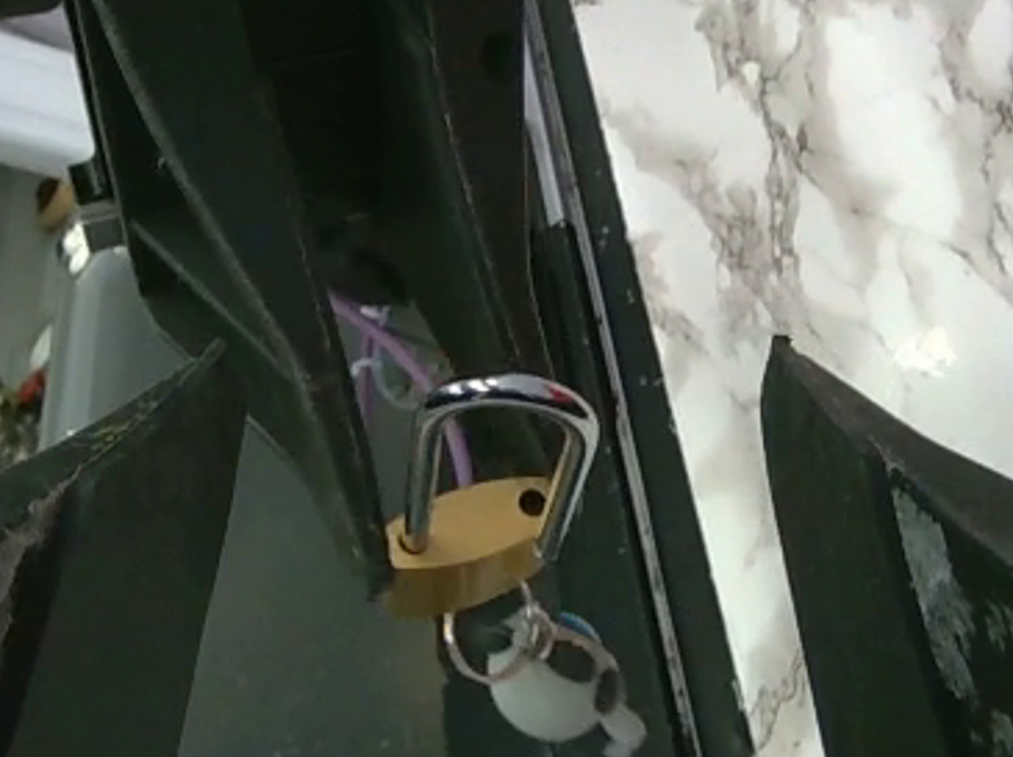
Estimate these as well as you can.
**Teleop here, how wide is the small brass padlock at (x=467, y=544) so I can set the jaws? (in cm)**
2.8 cm

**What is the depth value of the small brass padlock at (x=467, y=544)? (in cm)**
17.8 cm

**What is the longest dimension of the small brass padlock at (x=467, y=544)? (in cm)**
4.1 cm

